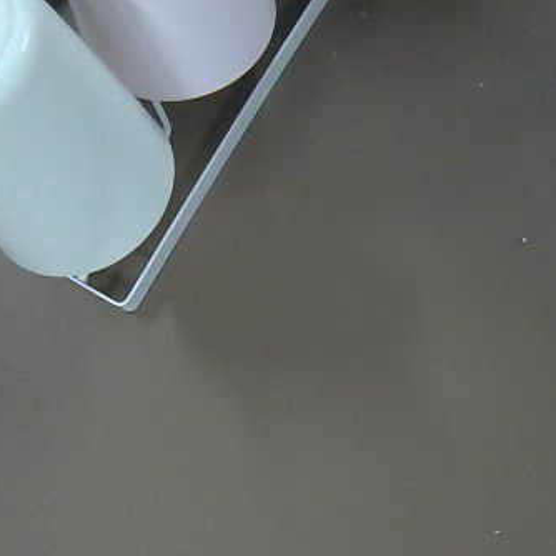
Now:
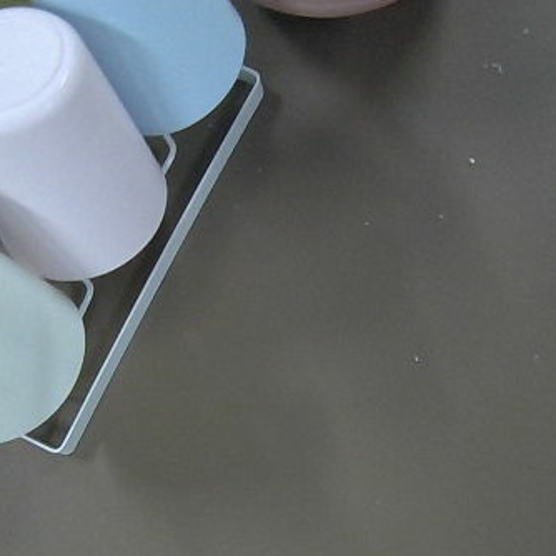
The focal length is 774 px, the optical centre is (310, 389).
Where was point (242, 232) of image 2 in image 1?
[339, 82]
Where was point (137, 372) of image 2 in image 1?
[211, 228]
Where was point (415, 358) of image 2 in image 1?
[521, 239]
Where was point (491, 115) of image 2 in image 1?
out of view
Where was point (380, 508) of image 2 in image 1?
[468, 398]
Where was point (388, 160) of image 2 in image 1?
[512, 14]
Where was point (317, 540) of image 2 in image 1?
[396, 426]
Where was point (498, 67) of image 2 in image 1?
out of view
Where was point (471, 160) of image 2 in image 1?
out of view
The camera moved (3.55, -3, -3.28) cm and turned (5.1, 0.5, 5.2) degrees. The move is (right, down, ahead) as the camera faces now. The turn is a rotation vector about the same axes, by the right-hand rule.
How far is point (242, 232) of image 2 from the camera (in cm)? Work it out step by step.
Same point in image 1: (339, 82)
Lens distortion: small
Corrected for the turn = (339, 82) rotated by (-5.1, -0.5, -5.2) degrees = (307, 158)
Parallax in y = 158 - 232 = -74 px
Pixels from centre = 158 - 389 = -231 px
Depth = (focal length * move down - pixels from centre * move ahead) / parallax = (774 * (-3) - (-231) * (-3.28)) / (-74) = (-2322 - 757.68) / (-74) = -3079.68 / (-74) = 41.6 cm
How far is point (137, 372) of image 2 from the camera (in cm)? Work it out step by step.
Same point in image 1: (211, 228)
Lens distortion: small
Corrected for the turn = (211, 228) rotated by (-5.1, -0.5, -5.2) degrees = (195, 308)
Parallax in y = 308 - 372 = -64 px
Pixels from centre = 308 - 389 = -81 px
Depth = (focal length * move down - pixels from centre * move ahead) / parallax = (774 * (-3) - (-81) * (-3.28)) / (-64) = (-2322 - 265.68) / (-64) = -2587.68 / (-64) = 40.4 cm
